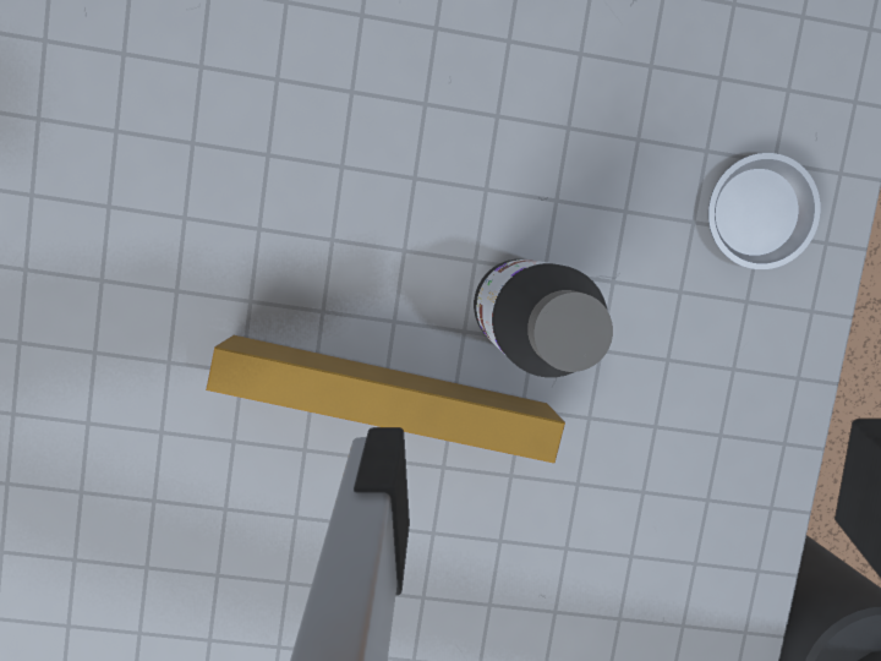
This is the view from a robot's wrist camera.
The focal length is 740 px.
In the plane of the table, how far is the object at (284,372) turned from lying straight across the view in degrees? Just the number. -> 13
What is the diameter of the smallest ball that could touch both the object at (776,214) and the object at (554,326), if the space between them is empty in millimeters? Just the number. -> 83
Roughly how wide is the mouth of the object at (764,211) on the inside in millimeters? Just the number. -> 54
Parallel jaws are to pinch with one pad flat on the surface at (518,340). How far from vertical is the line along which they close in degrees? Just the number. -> 65
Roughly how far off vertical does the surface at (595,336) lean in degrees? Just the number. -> 90
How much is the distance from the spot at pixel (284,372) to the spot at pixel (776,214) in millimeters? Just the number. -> 271
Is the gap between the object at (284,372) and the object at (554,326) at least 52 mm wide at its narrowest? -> No
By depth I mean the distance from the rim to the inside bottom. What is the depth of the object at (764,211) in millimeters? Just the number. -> 8
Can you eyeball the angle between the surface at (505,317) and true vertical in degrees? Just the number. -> 25
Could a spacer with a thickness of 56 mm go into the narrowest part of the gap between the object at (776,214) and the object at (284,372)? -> Yes
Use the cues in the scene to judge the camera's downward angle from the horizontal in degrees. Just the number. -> 82
